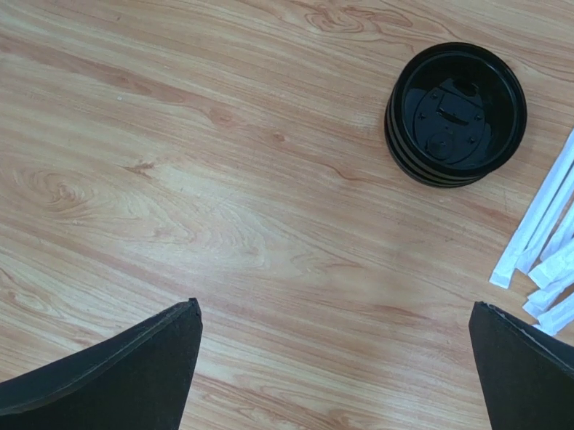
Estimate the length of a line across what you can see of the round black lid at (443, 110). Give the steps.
Real span ≈ 9.0 cm
Edge pixels: (395, 83), (514, 150)
Apparent span = √((514 - 395)² + (150 - 83)²) = 137 px
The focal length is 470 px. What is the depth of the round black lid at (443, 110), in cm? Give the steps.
Distance = focal length × real span / apparent span = 470 × 9.0 / 137 = 30.9 cm
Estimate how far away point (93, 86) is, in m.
0.37
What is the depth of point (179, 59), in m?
0.37
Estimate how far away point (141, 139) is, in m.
0.37
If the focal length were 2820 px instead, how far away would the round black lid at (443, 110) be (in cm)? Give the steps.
Distance = focal length × real span / apparent span = 2820 × 9.0 / 137 = 185.3 cm
